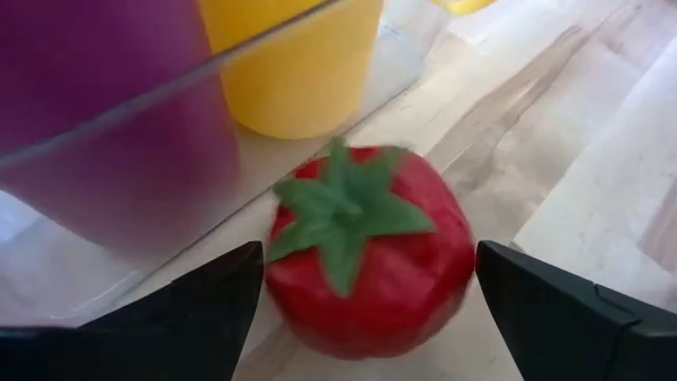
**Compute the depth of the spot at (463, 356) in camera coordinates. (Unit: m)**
0.130 meters.

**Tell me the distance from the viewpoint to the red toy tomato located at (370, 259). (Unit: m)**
0.082 meters.

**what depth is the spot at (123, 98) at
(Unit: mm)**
72 millimeters.

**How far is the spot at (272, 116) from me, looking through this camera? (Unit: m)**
0.148 meters.

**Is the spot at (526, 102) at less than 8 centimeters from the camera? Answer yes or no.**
No.

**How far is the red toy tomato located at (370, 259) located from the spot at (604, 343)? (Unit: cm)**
4.7 centimeters.

